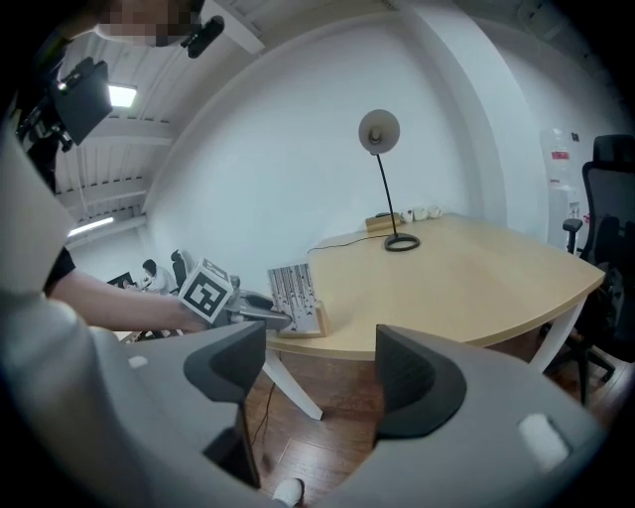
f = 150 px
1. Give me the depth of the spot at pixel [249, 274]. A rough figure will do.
Around 6 ft
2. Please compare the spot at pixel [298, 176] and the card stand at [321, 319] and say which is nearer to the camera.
The card stand at [321, 319]
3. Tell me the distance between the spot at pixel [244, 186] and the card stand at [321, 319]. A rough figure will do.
Around 5 ft
